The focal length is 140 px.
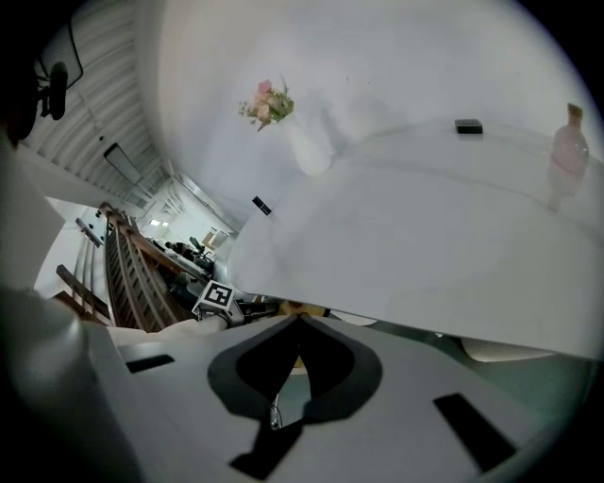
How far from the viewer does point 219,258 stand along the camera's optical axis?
10.770 ft

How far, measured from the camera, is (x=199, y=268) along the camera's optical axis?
2614 mm

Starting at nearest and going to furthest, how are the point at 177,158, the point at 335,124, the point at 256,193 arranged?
the point at 335,124, the point at 256,193, the point at 177,158

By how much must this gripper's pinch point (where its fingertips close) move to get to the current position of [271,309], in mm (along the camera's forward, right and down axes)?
(221, -63, 108)

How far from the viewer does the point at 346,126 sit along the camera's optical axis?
0.424 metres

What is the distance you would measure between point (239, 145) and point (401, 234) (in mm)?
1036

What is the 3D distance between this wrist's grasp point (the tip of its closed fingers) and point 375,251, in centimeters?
12.3

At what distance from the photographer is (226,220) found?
291.5 centimetres

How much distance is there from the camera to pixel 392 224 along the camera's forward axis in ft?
0.557

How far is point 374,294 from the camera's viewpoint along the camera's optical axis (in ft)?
0.443

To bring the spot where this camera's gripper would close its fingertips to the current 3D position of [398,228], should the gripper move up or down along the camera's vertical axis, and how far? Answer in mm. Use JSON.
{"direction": "up", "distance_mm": 72}

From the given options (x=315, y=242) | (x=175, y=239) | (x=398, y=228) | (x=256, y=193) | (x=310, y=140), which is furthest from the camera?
(x=175, y=239)

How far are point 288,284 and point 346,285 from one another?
95 mm

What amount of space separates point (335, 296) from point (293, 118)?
45.1 cm

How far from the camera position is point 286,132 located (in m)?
0.354

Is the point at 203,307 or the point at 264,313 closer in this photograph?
the point at 203,307

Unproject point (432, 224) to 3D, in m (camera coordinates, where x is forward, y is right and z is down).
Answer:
(0.133, 0.157, -0.024)

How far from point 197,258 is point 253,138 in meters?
3.414

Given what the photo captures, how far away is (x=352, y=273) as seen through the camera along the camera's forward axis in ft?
0.546

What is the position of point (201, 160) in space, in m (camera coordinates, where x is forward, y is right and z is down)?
(1.203, -1.036, -0.875)

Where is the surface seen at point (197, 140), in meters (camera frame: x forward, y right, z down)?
(0.921, -0.891, -0.906)

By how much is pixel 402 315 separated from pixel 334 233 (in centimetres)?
15.2

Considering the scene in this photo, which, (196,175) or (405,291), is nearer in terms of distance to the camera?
(405,291)

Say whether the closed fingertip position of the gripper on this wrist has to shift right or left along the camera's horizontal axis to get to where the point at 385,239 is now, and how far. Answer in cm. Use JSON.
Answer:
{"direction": "right", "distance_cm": 11.5}

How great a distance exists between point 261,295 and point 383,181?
307mm

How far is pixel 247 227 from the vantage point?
545 millimetres

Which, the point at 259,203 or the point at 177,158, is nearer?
the point at 259,203
